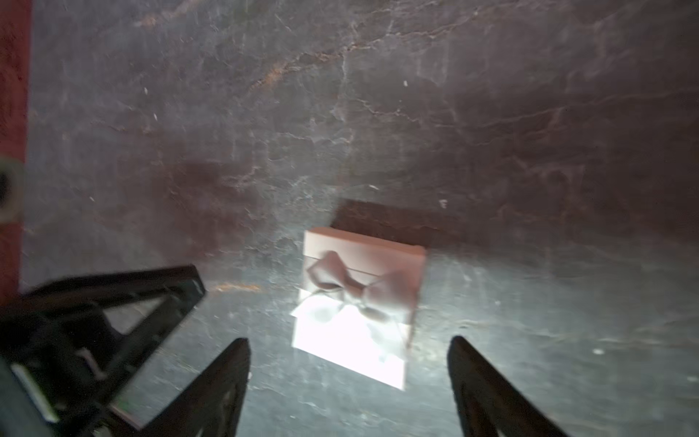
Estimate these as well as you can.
Tell me the sideways offset of the ribbon bow seen at (384, 299) relative to the end effector. Tell me briefly.
About 0.8 inches to the right, I think.
In the direction the fingers point, how far is the ribbon bow seen at (384, 299) ahead of the jaws? Tell me briefly.
Close to 1.6 inches.
